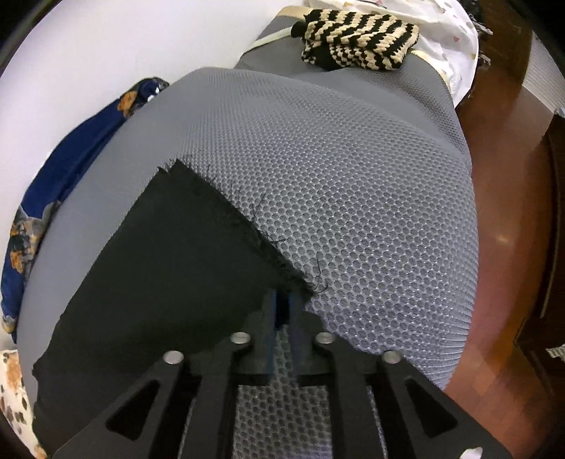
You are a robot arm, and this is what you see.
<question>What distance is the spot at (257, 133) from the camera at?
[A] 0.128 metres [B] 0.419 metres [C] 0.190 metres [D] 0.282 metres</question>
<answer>C</answer>
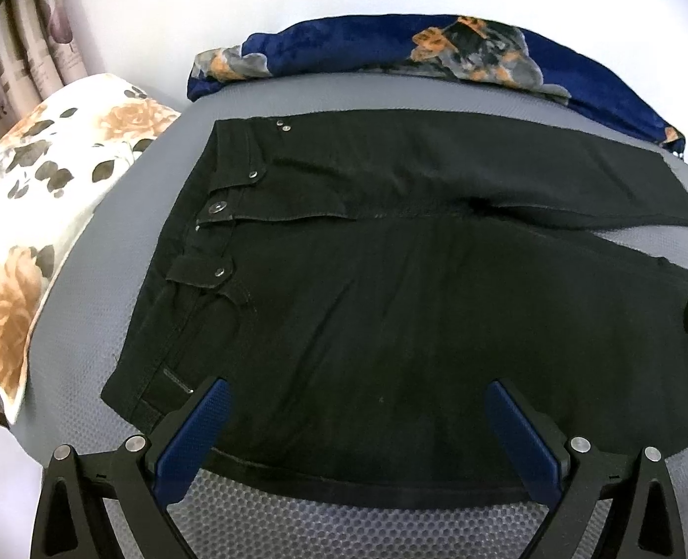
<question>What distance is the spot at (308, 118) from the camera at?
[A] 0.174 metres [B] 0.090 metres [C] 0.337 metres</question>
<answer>C</answer>
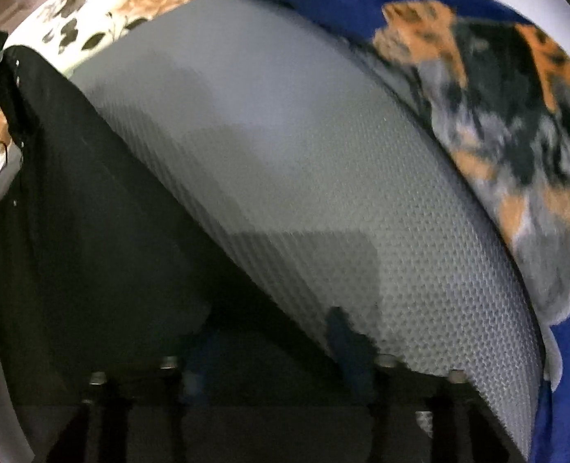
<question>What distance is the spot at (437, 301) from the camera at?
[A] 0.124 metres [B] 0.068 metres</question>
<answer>A</answer>
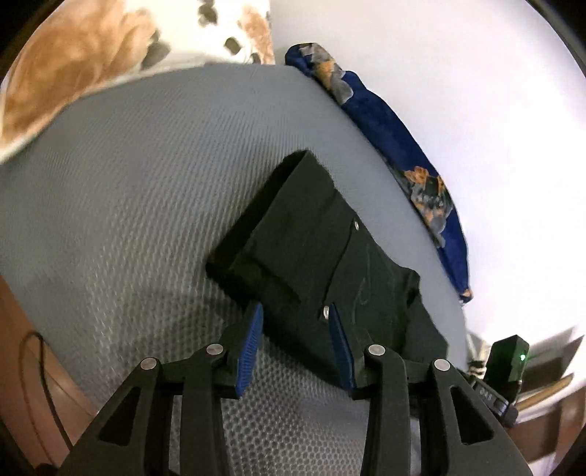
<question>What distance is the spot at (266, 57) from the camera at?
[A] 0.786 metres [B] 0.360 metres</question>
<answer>B</answer>
